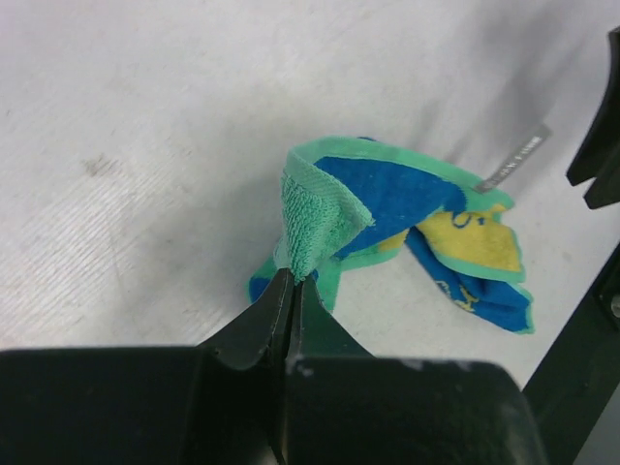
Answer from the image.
Depth difference? the surface at column 69, row 223 vs. the surface at column 303, row 201. Report lengths in cm. A rough figure will do. -> 10 centimeters
I want to know how far the surface at column 139, row 22 is from the camera. Report lengths in cm. A rough figure will do. -> 26 centimeters
which of the surface at column 464, row 79 and the surface at column 115, row 35 does the camera see from farther away -> the surface at column 464, row 79
Could you estimate how far the surface at column 515, row 73 is from the camera (cm)? A rough figure will do. -> 40 centimeters
Please determine how far apart the surface at column 115, row 35 and the surface at column 515, row 73 are. Report lengths in cm. A rough figure will do. -> 38 centimeters
Checking: how far is the surface at column 406, row 20 from my camera right now (cm)? A rough figure will do. -> 34 centimeters
